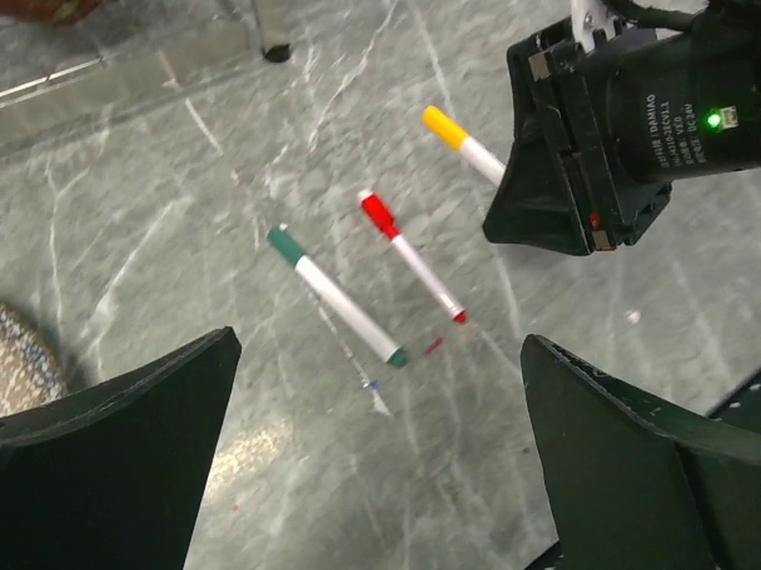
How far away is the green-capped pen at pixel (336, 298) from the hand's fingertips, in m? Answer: That's about 0.165m.
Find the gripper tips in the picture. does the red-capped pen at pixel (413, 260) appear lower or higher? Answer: The red-capped pen at pixel (413, 260) is higher in the picture.
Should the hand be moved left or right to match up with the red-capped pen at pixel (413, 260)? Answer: Right.
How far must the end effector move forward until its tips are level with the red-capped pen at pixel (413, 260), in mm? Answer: Looks like 138mm.
